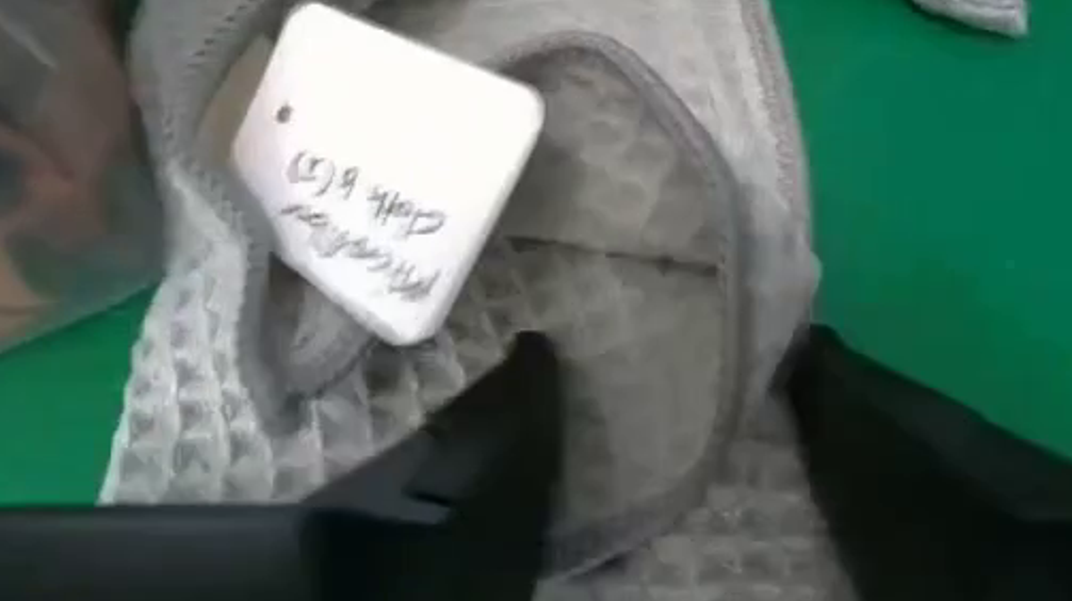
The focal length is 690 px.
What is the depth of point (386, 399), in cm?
11.1
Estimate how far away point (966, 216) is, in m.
0.113
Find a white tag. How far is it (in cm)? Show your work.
Location: (382, 169)
Endpoints: (296, 269), (417, 44)
Size in the image = sqrt((417 - 296)**2 + (269 - 44)**2) = 255 px
Real size ~ 4.0 cm
Depth = focal length * real size / size in the image = 690 * 4.0 / 255 = 10.8 cm
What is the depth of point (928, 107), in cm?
12.1
